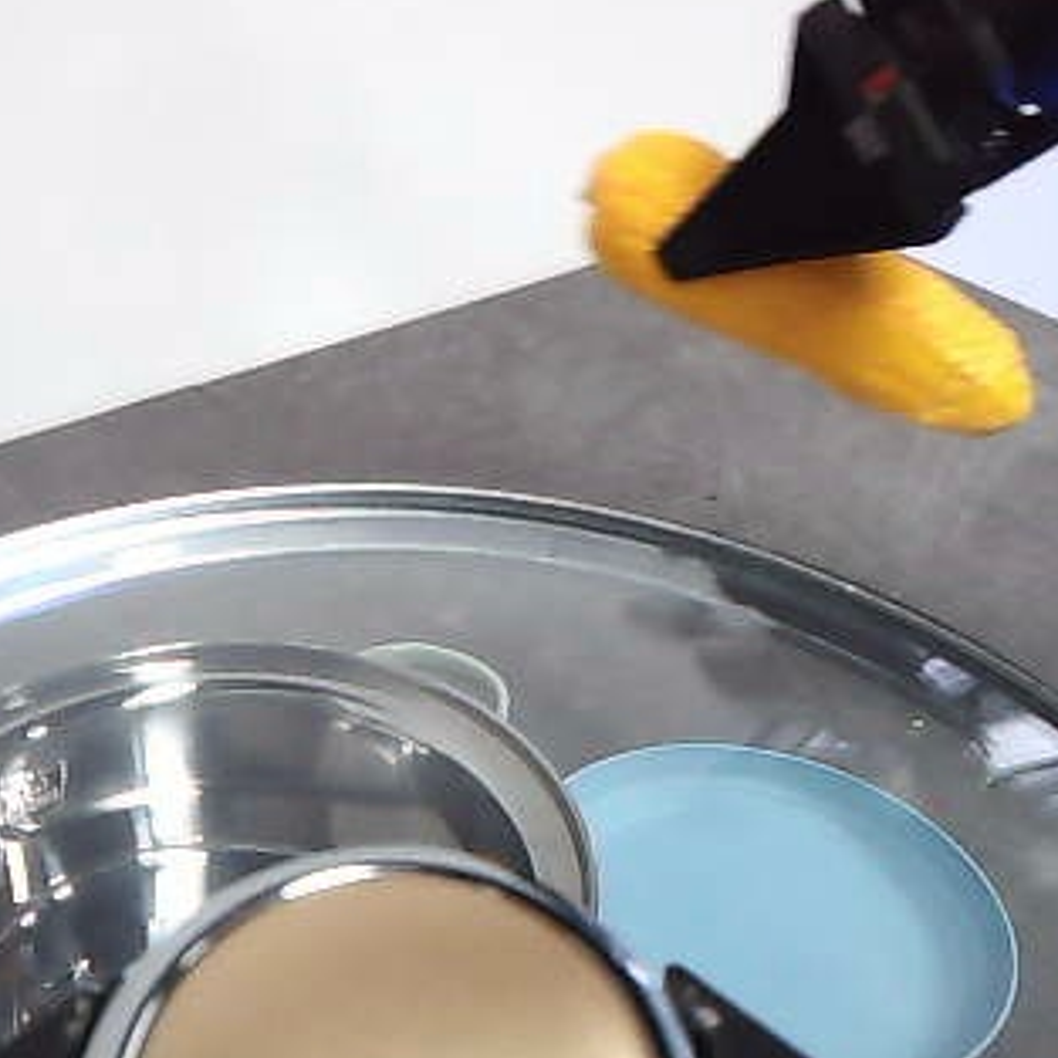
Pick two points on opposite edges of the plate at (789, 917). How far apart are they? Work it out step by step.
Physical size: about 19.5 cm
Opposite edges: (583, 768), (1004, 1019)
Size in the image = sqrt((1004 - 583)^2 + (1019 - 768)^2) = 490 px
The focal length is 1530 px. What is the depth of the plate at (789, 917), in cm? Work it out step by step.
Depth = focal length * physical size / size in the image = 1530 * 19.5 / 490 = 60.9 cm
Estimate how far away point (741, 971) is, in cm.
60.6
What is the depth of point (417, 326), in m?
1.068
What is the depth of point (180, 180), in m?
0.919
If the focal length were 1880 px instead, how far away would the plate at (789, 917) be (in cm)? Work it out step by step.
Depth = focal length * physical size / size in the image = 1880 * 19.5 / 490 = 74.8 cm
